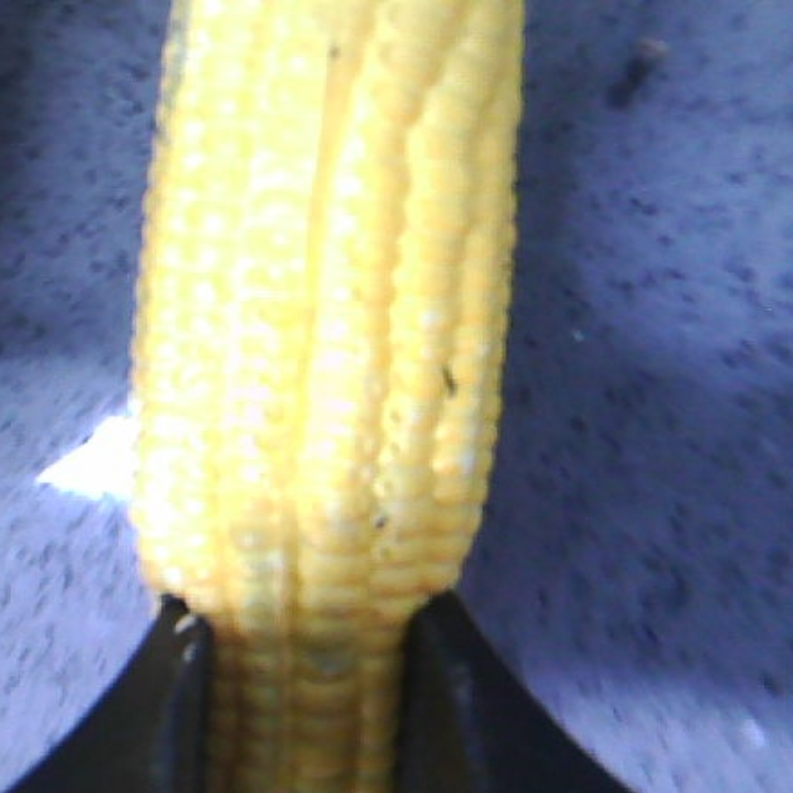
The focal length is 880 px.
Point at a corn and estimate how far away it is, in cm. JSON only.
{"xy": [325, 286], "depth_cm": 10.2}
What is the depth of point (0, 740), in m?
0.183
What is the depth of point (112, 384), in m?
0.167
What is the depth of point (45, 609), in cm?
17.6
